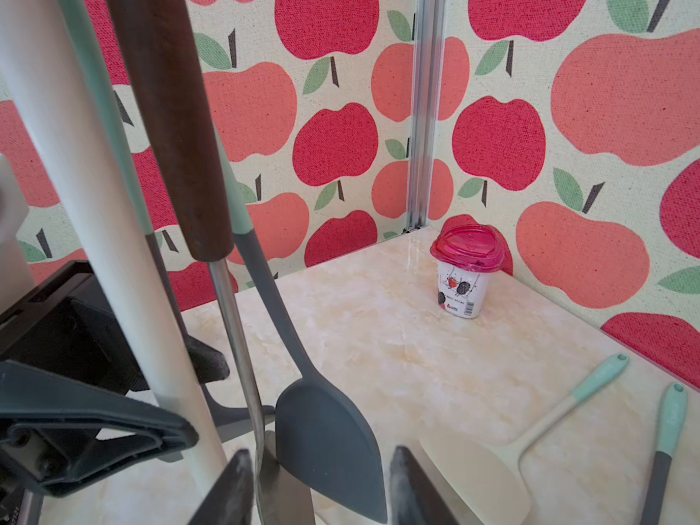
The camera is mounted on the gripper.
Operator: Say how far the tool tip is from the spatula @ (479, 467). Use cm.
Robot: 33.2 centimeters.
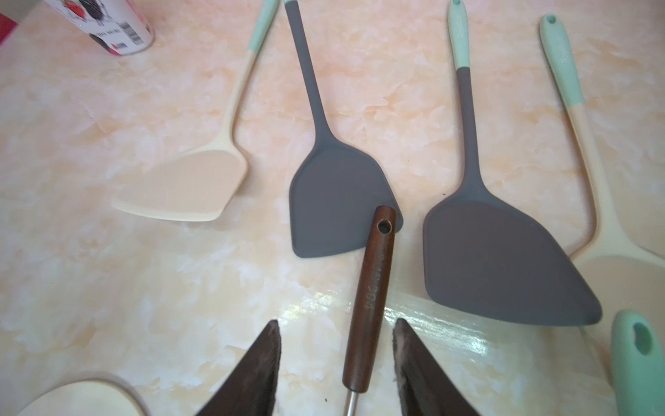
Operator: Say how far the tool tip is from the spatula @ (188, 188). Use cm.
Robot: 15.9 centimeters.
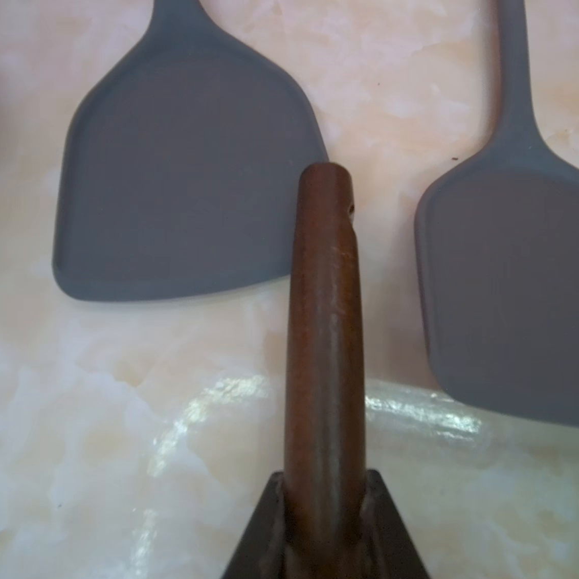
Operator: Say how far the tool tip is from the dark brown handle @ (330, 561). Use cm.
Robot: 2.4 centimeters.
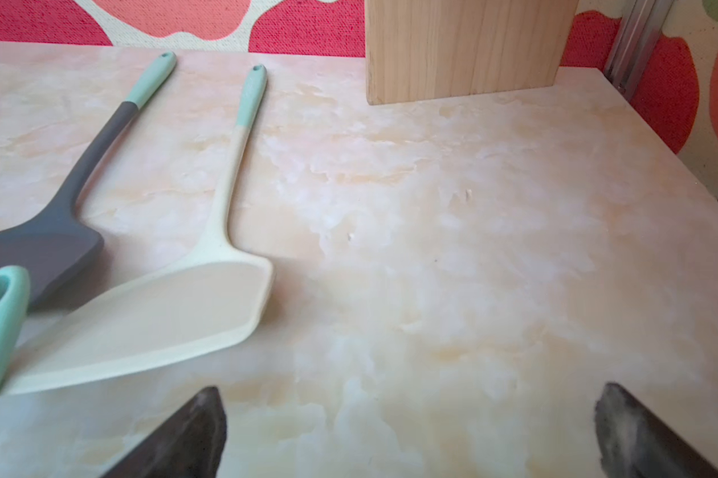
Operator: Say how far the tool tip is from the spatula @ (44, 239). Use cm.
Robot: 23.1 centimeters.
